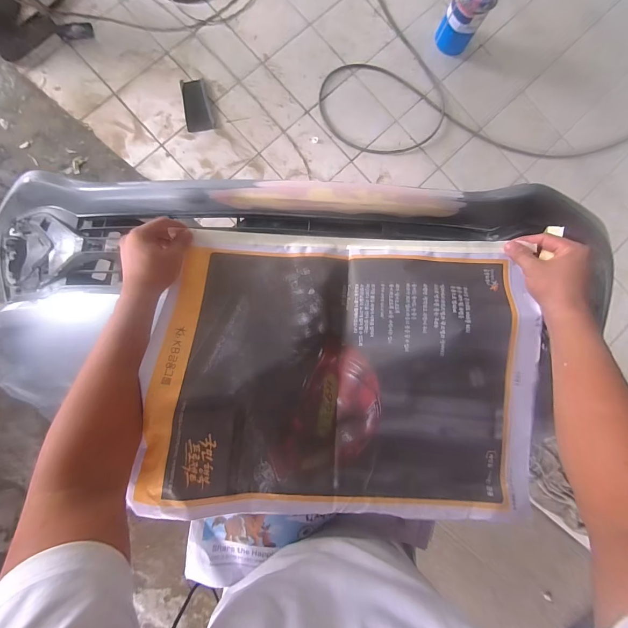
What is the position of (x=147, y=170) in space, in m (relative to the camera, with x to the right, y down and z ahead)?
(-0.760, -0.657, 1.406)

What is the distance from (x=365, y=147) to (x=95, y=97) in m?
1.274

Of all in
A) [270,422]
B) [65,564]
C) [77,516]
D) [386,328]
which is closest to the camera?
[65,564]

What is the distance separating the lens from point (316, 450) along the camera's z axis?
430 mm

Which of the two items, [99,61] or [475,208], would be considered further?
[99,61]

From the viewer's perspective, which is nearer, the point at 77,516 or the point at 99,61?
the point at 77,516

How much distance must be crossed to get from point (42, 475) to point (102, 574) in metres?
0.105

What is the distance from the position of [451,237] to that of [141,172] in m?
1.425

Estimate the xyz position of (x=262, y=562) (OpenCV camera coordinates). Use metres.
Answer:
(-0.072, 0.342, 0.424)

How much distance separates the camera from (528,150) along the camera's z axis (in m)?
1.688

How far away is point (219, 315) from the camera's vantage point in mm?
444

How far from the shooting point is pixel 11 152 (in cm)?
135.1

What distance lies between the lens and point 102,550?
24.3 centimetres

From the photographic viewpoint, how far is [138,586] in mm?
1348

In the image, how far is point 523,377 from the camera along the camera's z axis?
0.428m

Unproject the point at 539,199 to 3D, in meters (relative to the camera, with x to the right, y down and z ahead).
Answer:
(0.384, -0.195, 0.524)

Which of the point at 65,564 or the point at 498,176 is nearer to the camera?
the point at 65,564

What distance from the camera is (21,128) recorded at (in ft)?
4.610

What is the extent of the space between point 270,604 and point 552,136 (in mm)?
2232

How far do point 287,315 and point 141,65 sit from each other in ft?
5.715

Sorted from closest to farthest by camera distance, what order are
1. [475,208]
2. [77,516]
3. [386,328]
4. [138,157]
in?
[77,516]
[386,328]
[475,208]
[138,157]

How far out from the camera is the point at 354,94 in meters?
1.505

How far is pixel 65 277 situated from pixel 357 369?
56.3 cm
